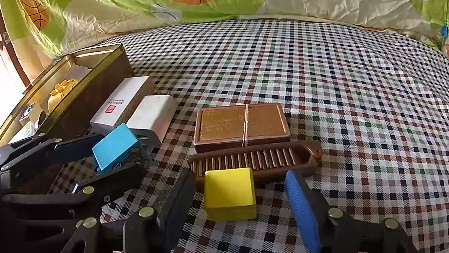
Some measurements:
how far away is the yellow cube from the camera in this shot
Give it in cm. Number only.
10.8

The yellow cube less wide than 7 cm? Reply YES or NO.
YES

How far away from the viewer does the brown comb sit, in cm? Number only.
14.2

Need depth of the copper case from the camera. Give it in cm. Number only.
15.8

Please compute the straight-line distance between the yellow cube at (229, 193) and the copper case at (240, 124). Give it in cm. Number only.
6.3

